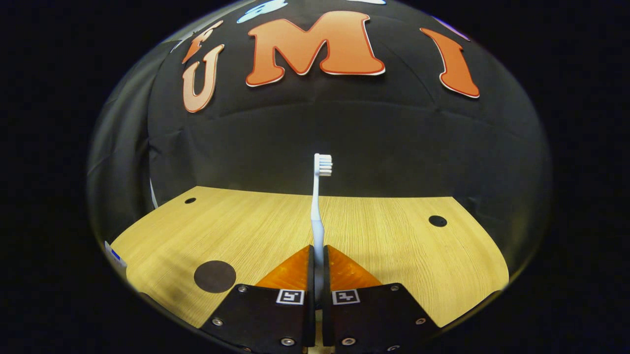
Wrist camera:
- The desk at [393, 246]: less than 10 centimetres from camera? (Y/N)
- N.
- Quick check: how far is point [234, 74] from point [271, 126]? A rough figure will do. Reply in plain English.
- I get 24 centimetres.
